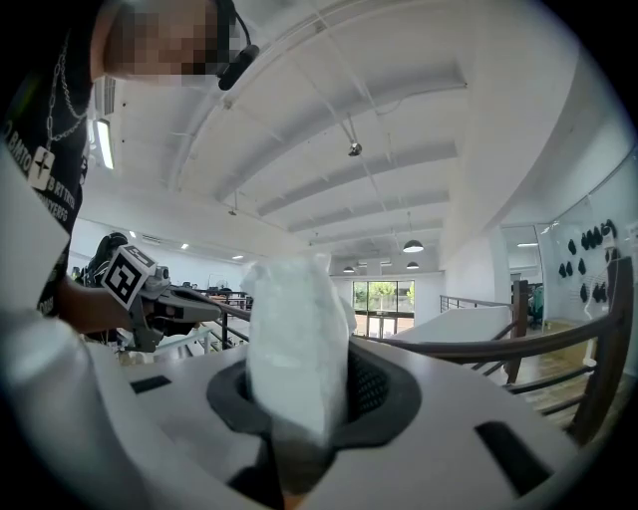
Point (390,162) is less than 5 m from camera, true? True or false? True.
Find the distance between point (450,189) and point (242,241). 6.15 m.
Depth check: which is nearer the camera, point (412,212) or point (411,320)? Point (412,212).
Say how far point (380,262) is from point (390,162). 4.32 m.
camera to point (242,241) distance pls 4.66 m.
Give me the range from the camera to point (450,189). 2.84 m.
